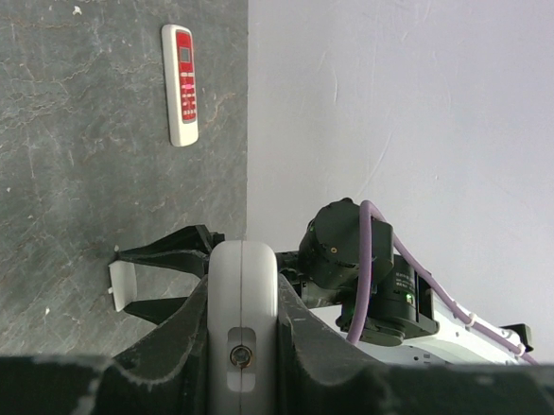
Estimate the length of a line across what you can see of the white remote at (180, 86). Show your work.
True size ≈ 13.1 cm
Edges: (176, 26), (184, 145)
Size in pixels = √((184 - 176)² + (145 - 26)²) = 119 px
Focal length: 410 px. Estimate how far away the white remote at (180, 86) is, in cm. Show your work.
Depth = focal length · true size / size in pixels = 410 · 13.1 / 119 = 45.1 cm
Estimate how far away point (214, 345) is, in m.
0.10
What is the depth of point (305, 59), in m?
0.81
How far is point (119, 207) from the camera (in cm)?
39.0
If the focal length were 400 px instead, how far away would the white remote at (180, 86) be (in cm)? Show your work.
Depth = focal length · true size / size in pixels = 400 · 13.1 / 119 = 44.0 cm
